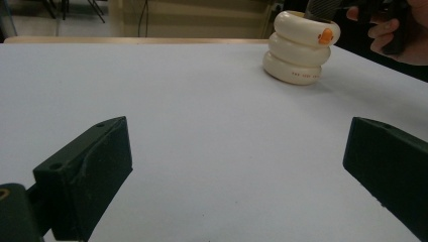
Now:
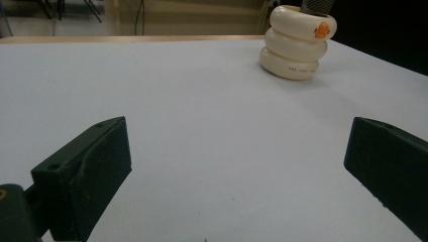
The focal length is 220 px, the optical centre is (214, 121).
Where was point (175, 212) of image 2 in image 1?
[178, 213]
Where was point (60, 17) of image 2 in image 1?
[63, 17]
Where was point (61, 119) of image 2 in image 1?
[66, 119]
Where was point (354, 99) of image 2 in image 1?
[357, 105]
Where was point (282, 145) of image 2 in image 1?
[284, 149]
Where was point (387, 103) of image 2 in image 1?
[389, 109]
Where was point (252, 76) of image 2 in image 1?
[256, 80]
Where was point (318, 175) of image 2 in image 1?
[320, 180]
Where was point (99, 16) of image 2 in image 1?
[103, 17]
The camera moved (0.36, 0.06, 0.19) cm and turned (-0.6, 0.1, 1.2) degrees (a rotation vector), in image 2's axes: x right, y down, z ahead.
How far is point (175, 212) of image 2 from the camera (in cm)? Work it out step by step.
Same point in image 1: (178, 213)
Lens distortion: small
With the camera's turn undone = (178, 213) rotated by (0.6, -0.1, -1.2) degrees = (180, 211)
Disparity in x = 180 - 175 = 5 px, too small to triangulate
Depth by eye ≈ 15.2 cm
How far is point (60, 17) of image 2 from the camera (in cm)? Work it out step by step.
Same point in image 1: (63, 17)
Lens distortion: small
With the camera's turn undone = (63, 17) rotated by (0.6, -0.1, -1.2) degrees = (60, 17)
Disparity in x = 60 - 60 = 0 px, too small to triangulate
Depth by eye ≈ 266.4 cm
